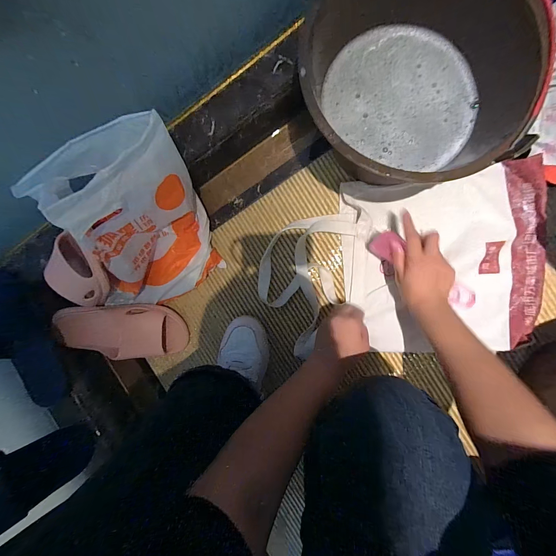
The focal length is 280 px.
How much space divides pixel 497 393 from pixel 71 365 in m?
0.750

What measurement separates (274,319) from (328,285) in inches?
4.95

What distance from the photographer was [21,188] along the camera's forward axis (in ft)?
1.296

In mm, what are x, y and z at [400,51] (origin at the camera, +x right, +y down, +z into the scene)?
(181, -335, 416)

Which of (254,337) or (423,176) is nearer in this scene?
(423,176)

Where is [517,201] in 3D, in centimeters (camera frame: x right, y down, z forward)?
(41.1, -13.1, 48.2)

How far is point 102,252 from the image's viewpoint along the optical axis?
0.429m

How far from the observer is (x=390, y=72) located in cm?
42.2

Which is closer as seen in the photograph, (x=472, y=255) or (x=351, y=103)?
(x=351, y=103)

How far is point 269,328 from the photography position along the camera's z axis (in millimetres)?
572

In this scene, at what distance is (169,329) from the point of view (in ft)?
1.902

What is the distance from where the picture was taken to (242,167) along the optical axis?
0.570 meters

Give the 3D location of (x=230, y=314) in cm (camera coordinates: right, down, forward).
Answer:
(-9.9, 7.6, 58.4)

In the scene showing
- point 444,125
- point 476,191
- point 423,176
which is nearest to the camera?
point 423,176

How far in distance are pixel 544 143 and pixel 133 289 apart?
2.448ft

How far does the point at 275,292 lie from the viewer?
556 millimetres

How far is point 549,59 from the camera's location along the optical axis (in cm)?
30.8

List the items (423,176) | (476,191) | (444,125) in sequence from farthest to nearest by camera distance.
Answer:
(476,191)
(444,125)
(423,176)

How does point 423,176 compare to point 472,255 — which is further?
point 472,255

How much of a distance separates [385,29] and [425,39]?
0.198ft

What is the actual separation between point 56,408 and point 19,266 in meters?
0.316

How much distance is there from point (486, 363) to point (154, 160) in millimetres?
504

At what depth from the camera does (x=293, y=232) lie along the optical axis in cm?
54.3
